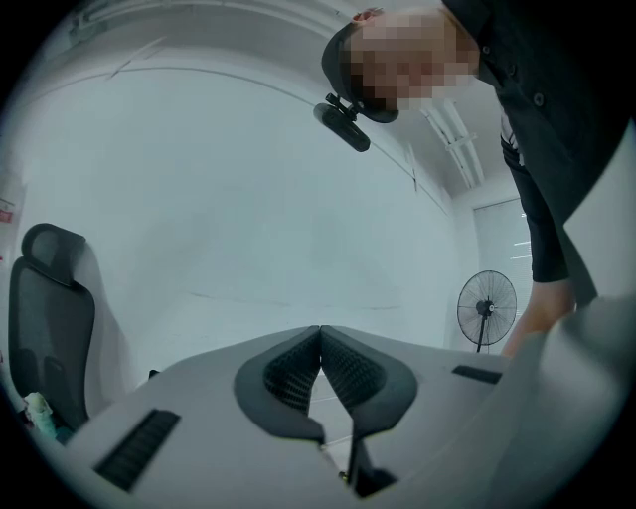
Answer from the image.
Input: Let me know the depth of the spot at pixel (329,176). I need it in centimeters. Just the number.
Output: 63.3
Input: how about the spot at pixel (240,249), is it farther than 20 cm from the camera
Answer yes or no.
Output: Yes.
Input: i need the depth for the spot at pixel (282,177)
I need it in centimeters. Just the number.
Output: 52.8
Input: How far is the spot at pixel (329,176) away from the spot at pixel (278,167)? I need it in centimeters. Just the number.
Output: 23.2
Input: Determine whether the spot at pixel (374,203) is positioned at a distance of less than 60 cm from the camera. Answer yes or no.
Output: No.
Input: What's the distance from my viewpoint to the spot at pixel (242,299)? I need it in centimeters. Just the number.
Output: 43.8
